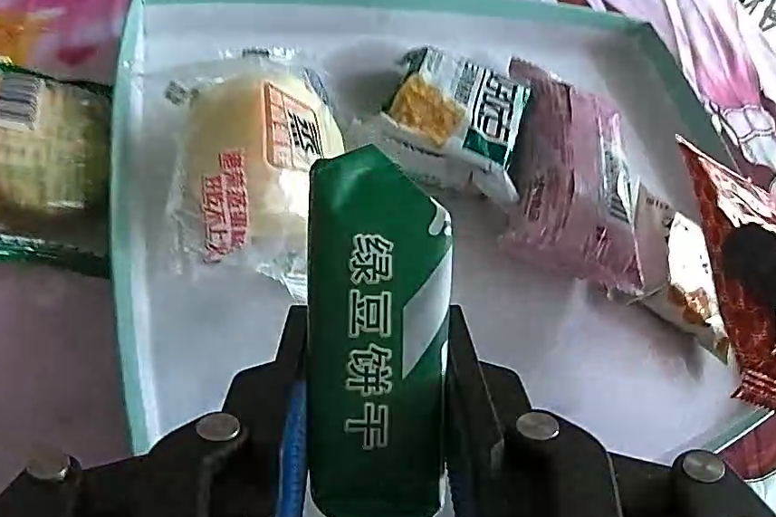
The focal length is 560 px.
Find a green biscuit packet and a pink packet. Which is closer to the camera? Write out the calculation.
Green biscuit packet: pixel (378, 355), depth ≈ 9.2 cm
Pink packet: pixel (571, 183), depth ≈ 20.1 cm
Comparison: 9.2 < 20.1
Closer to the camera: green biscuit packet
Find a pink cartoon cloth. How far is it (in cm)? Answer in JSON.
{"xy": [10, 374], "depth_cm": 14.4}
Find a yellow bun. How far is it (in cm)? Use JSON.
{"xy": [248, 175], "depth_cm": 15.0}
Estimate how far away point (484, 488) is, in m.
0.07
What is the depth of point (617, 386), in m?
0.20
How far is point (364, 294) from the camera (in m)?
0.09
